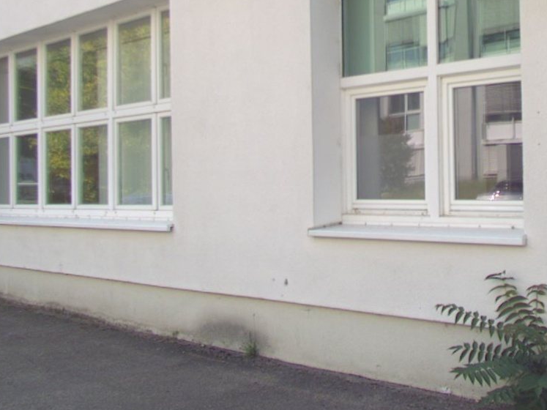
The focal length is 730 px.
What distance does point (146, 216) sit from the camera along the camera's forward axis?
295 inches

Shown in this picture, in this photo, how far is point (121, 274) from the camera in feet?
24.0

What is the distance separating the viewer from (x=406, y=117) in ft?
23.4

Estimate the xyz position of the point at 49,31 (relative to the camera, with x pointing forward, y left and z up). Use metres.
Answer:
(8.72, 2.52, 1.94)

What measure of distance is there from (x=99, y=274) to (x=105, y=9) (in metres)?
2.58

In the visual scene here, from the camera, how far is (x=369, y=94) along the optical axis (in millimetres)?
5442

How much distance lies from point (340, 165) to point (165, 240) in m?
2.00

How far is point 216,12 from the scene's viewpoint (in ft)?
20.1

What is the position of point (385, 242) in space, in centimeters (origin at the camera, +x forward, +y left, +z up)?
(487, -75, -24)

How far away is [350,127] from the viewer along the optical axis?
554 cm

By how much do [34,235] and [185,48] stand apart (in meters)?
3.28

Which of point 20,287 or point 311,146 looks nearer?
point 311,146

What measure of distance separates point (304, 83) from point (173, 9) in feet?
8.83

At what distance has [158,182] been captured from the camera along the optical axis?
744 centimetres

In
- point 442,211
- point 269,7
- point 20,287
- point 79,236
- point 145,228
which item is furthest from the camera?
point 20,287

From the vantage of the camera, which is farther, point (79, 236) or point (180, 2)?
point (79, 236)

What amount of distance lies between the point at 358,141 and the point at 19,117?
581 centimetres

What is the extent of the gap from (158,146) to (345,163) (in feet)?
8.28

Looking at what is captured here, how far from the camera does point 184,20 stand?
6.44 meters

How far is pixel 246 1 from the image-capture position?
230 inches

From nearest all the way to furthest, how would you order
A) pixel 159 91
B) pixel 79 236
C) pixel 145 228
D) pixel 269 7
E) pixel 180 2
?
pixel 269 7, pixel 180 2, pixel 145 228, pixel 159 91, pixel 79 236

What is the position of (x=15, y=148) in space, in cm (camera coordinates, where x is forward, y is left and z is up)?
(976, 322, 70)

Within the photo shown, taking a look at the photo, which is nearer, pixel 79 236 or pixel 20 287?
pixel 79 236
